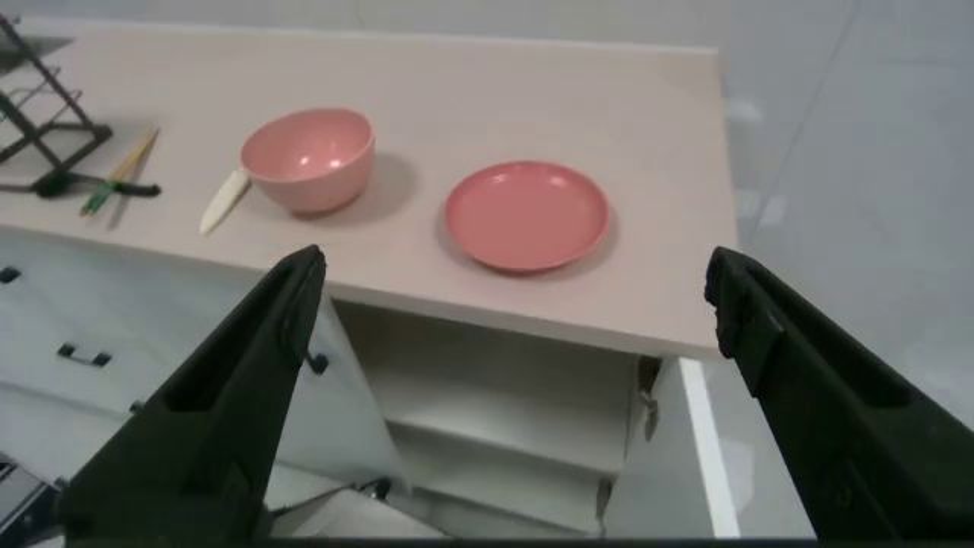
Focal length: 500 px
Which side of the image would the bowl @ (309, 151) move toward on its way to the pink plate @ (525, 207), the left or the right?
right
At a 80 millimeters opening, is the pink plate @ (525, 207) narrow enough for the gripper fingers?
no
Would you say the bowl @ (309, 151) is narrower than 110 millimeters?
no
